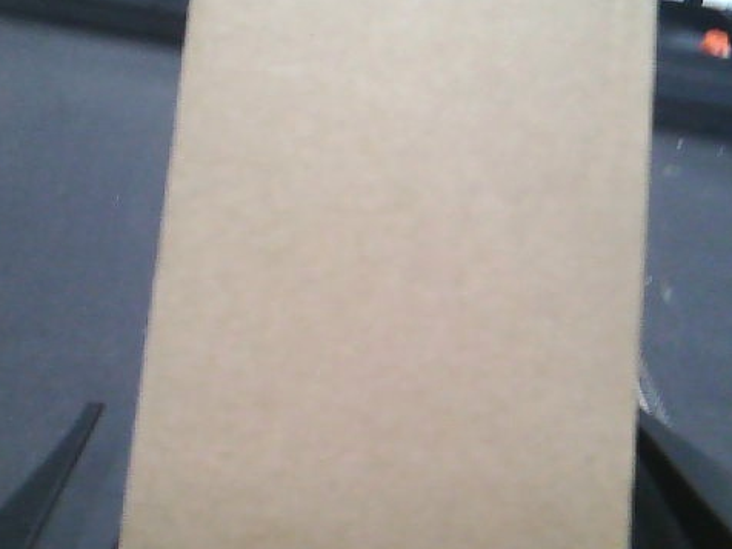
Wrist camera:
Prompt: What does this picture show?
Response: It shows a close, slightly blurry view of a plain tan surface that looks like cardboard, in front of a dark grey background.

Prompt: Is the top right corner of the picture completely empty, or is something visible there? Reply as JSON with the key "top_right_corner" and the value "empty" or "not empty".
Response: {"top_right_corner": "not empty"}

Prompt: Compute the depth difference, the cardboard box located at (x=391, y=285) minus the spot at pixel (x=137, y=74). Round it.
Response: Around -77 cm

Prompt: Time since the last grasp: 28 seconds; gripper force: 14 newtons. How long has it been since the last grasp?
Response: It has been 28 seconds since the last grasp.

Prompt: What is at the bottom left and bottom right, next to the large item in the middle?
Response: A dark, slanted piece that looks like part of a gripper is on each side of it.

